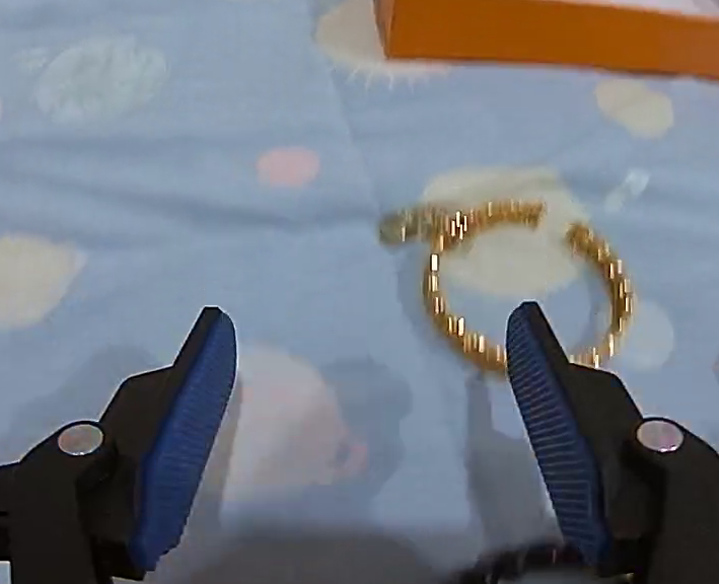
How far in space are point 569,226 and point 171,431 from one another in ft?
0.453

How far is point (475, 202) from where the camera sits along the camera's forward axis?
0.189 meters

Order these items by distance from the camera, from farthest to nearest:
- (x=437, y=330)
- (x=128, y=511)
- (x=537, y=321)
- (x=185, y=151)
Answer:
1. (x=185, y=151)
2. (x=437, y=330)
3. (x=537, y=321)
4. (x=128, y=511)

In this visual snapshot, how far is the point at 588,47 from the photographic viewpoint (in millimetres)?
224

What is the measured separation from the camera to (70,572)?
0.060m

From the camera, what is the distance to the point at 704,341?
16.4cm

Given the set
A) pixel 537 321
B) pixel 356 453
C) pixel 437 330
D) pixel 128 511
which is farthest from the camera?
pixel 437 330

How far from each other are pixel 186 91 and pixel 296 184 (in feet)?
0.199

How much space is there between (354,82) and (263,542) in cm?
16.0

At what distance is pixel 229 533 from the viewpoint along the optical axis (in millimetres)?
131

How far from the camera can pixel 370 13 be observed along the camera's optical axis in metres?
0.246

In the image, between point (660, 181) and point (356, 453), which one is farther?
point (660, 181)

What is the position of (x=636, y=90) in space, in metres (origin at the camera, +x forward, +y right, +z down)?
(0.228, 0.115, -0.078)

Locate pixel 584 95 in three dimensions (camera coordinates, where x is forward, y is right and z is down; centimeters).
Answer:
(22.3, 8.8, -7.4)

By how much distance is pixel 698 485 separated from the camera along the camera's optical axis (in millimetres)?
69

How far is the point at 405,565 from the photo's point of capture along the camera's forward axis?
129 mm

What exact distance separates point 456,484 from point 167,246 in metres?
0.101

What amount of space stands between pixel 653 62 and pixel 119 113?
21.6 cm

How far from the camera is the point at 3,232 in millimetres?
169

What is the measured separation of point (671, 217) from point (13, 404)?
0.205 m

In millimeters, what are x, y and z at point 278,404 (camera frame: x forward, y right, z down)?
(150, -19, 28)

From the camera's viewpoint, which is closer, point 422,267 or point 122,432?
point 122,432

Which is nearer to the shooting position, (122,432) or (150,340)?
(122,432)
